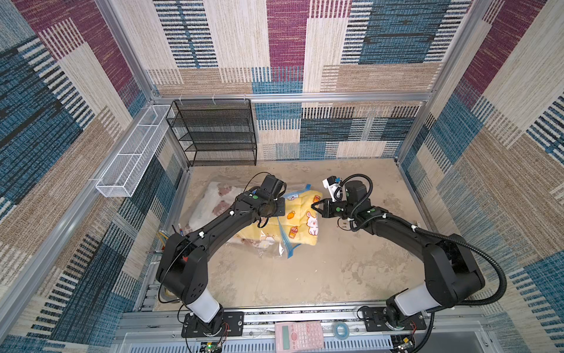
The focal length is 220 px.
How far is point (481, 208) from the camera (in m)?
0.751
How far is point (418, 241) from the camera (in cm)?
50.7
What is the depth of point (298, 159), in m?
1.259
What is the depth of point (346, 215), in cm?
75.3
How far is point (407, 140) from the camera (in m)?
1.139
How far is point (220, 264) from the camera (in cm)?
88.0
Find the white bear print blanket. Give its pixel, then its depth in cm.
(218, 195), 104.4 cm
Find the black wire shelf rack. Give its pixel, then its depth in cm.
(220, 131), 111.9 cm
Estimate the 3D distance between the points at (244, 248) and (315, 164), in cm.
58.2
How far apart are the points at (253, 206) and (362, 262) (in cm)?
54.5
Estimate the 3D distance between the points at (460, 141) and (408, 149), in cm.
35.1
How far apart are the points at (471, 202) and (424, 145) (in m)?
0.364
